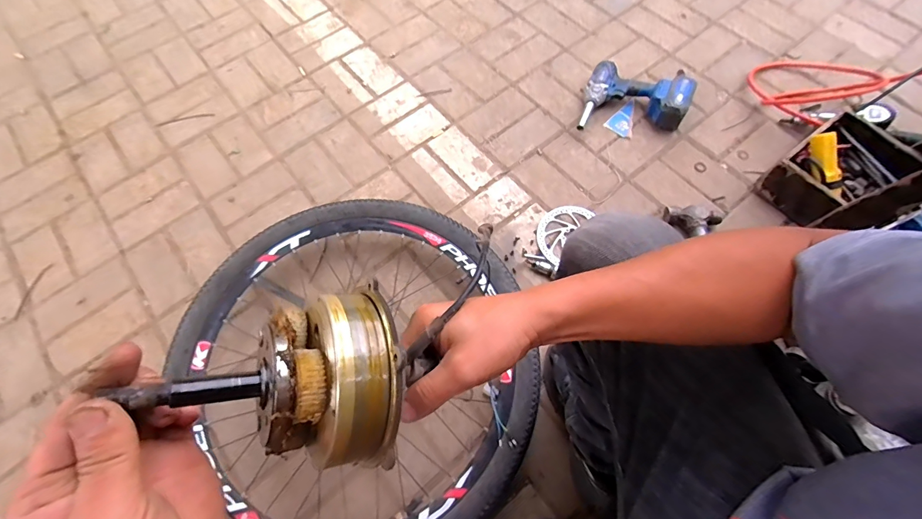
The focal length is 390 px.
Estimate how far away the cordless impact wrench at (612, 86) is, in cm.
96.0
